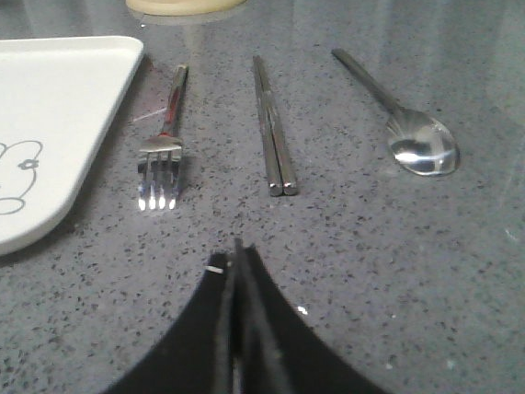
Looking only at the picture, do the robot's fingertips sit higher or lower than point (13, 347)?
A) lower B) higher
B
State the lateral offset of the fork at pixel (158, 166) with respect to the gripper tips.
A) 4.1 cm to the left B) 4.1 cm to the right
A
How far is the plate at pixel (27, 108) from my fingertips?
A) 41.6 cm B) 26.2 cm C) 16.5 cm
B
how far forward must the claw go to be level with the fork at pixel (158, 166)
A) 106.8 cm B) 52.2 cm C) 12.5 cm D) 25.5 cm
C
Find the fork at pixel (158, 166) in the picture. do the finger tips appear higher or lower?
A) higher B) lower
B
